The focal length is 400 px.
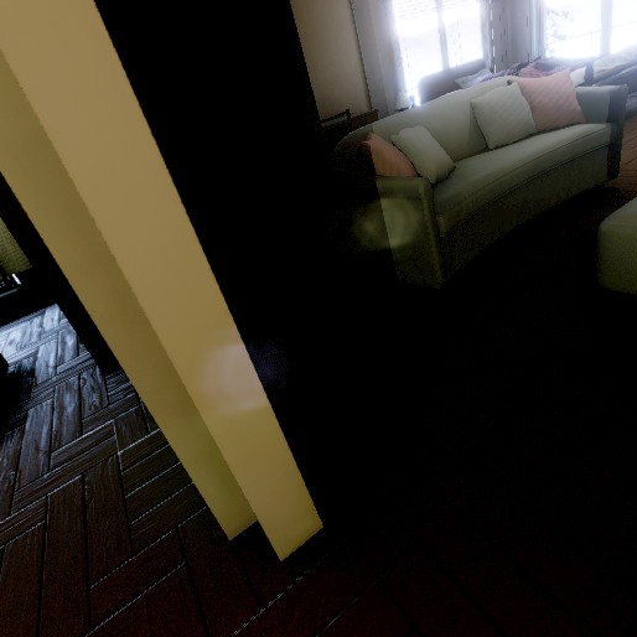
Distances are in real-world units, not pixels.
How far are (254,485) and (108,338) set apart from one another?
51 cm

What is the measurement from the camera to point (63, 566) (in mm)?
1412

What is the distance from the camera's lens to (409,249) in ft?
6.88

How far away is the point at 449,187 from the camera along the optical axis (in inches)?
86.4

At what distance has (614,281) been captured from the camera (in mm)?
1690

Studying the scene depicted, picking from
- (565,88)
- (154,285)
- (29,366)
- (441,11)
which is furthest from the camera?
(441,11)

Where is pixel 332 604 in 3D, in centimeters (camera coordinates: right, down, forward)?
(4, 73, 108)

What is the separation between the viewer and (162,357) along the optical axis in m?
1.01

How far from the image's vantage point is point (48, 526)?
1583mm

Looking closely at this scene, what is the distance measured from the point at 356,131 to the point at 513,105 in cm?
120

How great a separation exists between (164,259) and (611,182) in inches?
131

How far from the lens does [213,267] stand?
3.45 ft

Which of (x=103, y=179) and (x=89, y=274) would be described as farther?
(x=89, y=274)

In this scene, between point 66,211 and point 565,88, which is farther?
point 565,88

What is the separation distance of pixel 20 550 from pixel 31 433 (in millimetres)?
798

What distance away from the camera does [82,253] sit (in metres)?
0.85

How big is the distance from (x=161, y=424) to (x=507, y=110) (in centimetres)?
285

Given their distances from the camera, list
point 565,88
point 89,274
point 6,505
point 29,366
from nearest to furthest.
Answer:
point 89,274 < point 6,505 < point 565,88 < point 29,366

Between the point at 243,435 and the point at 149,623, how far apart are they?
66 centimetres

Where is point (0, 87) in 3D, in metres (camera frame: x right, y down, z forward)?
(-0.57, -0.42, 0.69)

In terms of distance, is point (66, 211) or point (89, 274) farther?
point (89, 274)

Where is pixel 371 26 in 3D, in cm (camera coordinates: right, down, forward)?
(66, -370, 472)

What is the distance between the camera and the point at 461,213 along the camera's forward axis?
2038 millimetres
